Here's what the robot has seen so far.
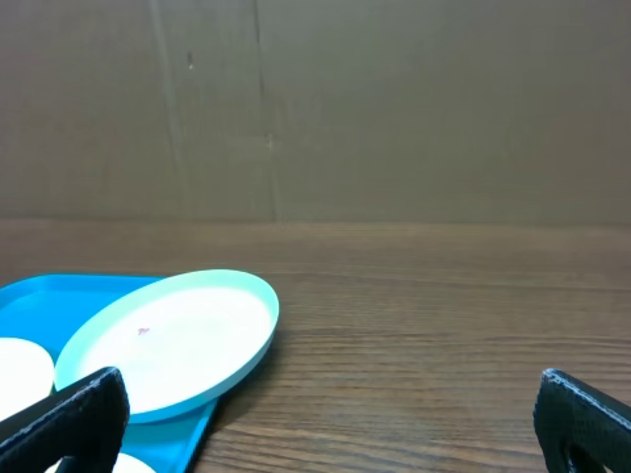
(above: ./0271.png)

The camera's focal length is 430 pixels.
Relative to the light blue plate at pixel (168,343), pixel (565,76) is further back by 12.1 cm.
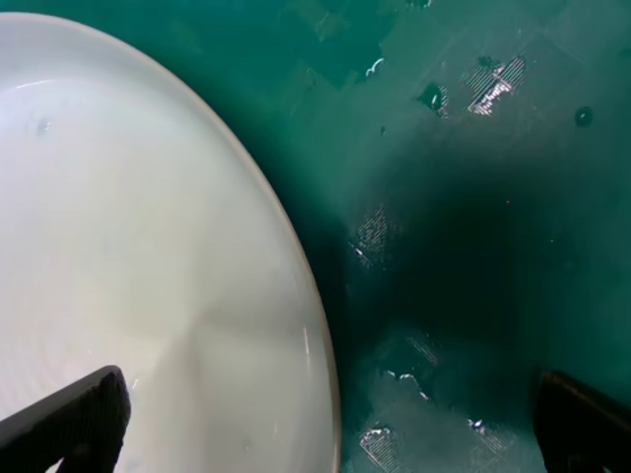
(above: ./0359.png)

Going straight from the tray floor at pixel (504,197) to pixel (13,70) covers 13.8 cm.
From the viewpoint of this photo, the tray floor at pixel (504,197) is 9.5 cm away.
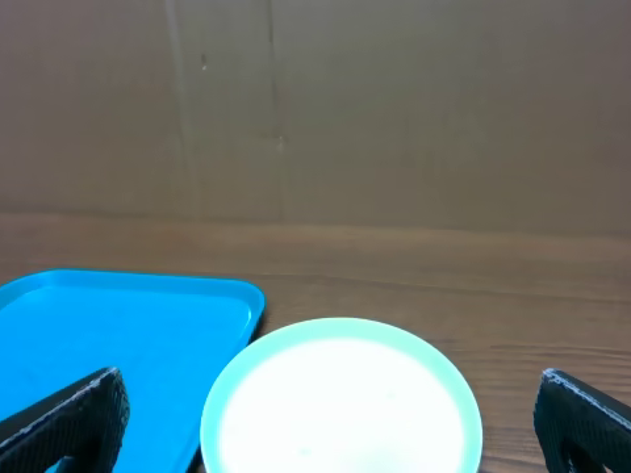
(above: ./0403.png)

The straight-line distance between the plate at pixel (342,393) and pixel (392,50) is 42.1 cm.
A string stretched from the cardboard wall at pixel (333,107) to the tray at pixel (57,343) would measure 42.2 cm.
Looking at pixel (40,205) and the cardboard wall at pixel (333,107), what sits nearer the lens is the cardboard wall at pixel (333,107).
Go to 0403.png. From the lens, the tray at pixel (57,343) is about 40.7 cm away.
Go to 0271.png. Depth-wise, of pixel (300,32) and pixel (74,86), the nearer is pixel (300,32).
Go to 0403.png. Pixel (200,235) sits 62.7 cm from the camera.
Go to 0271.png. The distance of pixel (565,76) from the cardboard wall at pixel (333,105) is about 29.0 cm.
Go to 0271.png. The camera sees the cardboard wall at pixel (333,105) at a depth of 57.2 cm.
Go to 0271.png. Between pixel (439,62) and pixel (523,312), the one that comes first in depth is pixel (523,312).
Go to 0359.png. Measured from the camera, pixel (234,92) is 11.3 cm away.
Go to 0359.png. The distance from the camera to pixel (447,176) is 9.8 cm.
